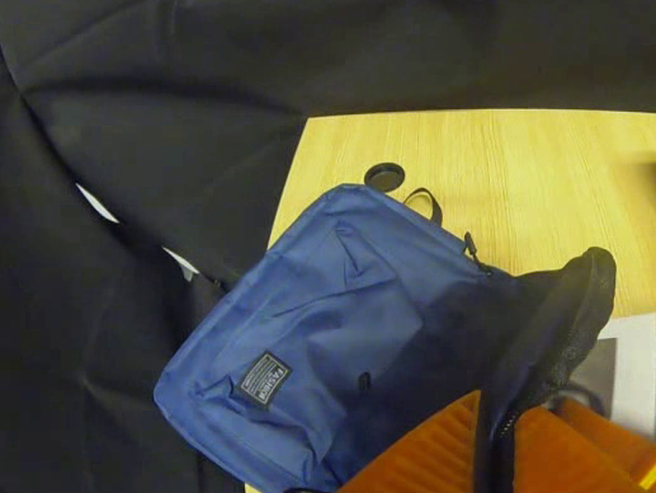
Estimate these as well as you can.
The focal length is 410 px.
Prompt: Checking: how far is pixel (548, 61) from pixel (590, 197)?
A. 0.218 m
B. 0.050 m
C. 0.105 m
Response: A. 0.218 m

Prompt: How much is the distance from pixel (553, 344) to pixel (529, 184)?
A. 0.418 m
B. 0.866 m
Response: A. 0.418 m

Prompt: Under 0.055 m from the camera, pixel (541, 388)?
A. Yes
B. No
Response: B. No

